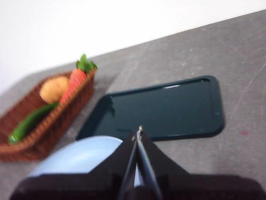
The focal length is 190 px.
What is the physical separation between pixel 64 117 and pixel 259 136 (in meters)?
0.346

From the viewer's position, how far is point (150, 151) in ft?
0.324

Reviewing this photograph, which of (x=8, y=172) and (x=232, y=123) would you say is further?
(x=8, y=172)

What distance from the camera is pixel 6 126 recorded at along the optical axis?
0.462 m

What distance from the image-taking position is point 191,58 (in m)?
0.493

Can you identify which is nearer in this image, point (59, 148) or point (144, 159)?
point (144, 159)

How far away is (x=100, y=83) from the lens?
0.581 m

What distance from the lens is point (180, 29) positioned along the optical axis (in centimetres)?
68.4

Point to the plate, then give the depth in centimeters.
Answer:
[82,157], 33.1 centimeters

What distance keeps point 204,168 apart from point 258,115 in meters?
0.117

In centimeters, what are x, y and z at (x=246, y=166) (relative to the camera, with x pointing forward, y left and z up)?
(22.4, -13.0, -7.7)

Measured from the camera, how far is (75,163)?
0.329 m

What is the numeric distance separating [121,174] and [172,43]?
2.010 ft

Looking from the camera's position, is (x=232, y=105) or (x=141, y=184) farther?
(x=232, y=105)

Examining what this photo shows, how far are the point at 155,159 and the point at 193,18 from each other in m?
0.665

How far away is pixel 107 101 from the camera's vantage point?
0.469 metres

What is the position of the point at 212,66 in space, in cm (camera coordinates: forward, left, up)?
(42.7, -17.6, 7.5)

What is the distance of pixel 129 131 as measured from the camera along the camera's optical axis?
1.144ft
